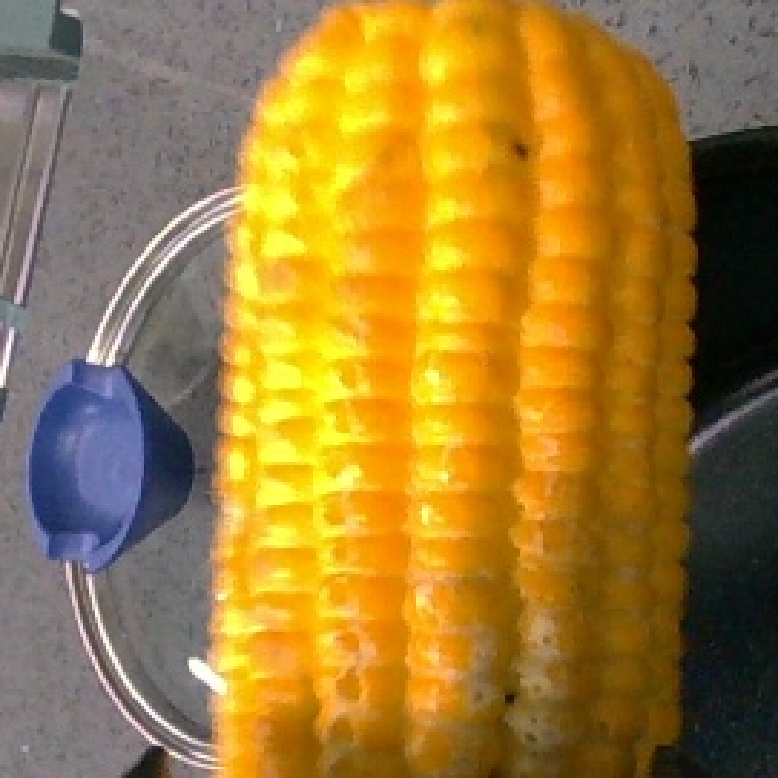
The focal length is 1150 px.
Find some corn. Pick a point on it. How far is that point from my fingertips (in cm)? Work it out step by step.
Where the fingertips would meet: pixel (380, 775), depth: about 10.0 cm
Corn: pixel (452, 541), depth: about 10.1 cm
Ahead = object depth - fingertip depth = 10.1 - 10.0 = 0.1 cm
Right of the fingertips: about 0.6 cm
Down from the fingertips: about -2.1 cm
Total distance = sqrt(ahead^2 + right^2 + down^2) = sqrt(0.1^2 + 0.6^2 + (-2.1)^2) = 2.2 cm
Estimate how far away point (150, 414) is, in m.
0.292
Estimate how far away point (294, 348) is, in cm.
10.8
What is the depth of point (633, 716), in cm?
10.3
